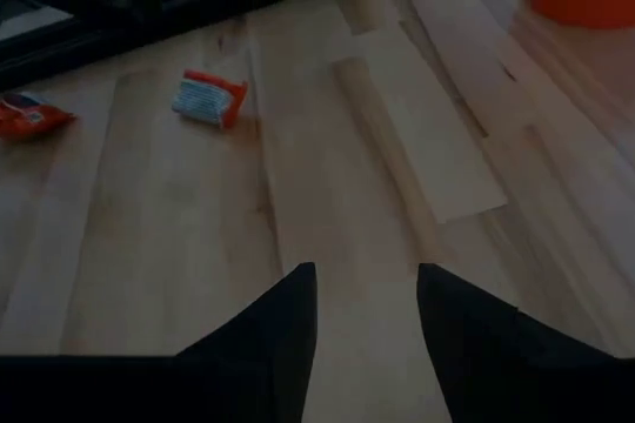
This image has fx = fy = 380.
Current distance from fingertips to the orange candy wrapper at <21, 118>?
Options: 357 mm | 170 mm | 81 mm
357 mm
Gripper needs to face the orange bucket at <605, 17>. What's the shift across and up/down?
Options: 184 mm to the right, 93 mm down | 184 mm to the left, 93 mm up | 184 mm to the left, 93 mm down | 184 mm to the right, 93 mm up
184 mm to the right, 93 mm up
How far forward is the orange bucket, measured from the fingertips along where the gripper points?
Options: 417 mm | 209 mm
209 mm
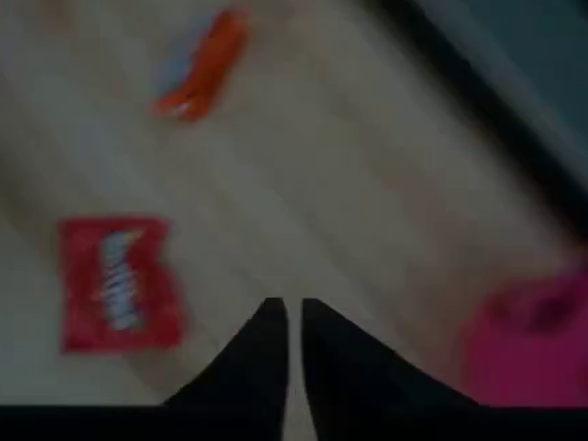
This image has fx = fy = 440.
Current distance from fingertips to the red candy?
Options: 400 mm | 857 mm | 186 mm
186 mm
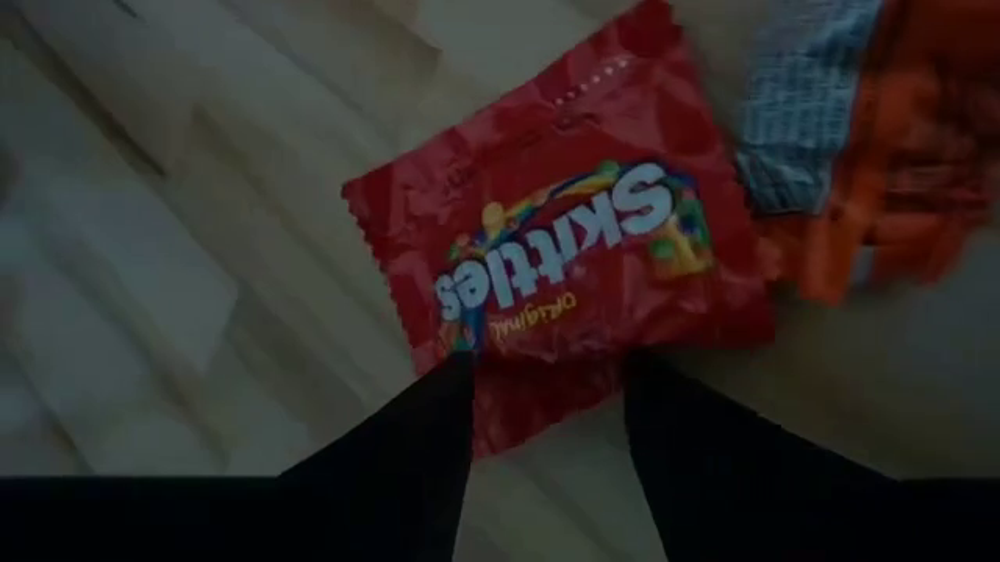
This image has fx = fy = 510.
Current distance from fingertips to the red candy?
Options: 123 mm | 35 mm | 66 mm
35 mm
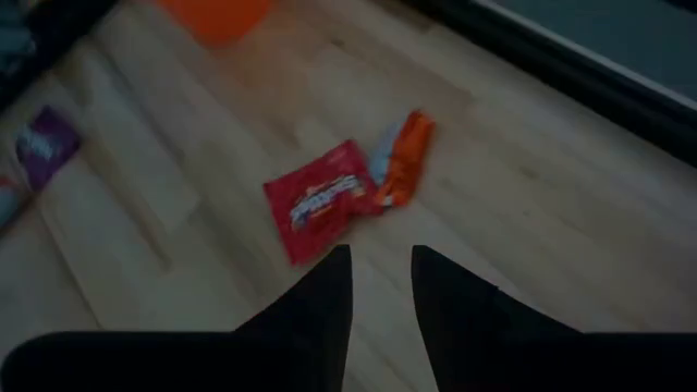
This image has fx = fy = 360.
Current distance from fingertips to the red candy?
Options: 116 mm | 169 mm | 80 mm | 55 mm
169 mm
